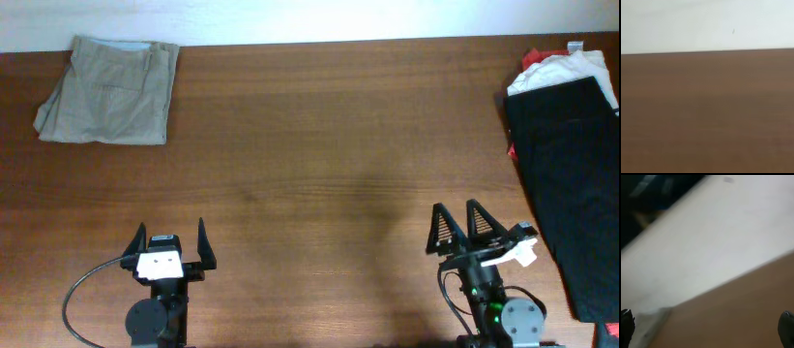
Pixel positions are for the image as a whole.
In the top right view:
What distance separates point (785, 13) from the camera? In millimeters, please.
635 millimeters
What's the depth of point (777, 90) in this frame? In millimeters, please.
529 millimeters
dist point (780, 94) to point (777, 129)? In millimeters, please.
84 millimeters
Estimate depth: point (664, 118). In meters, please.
0.455 meters
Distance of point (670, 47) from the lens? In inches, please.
25.1 inches
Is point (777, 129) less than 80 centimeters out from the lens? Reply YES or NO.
YES
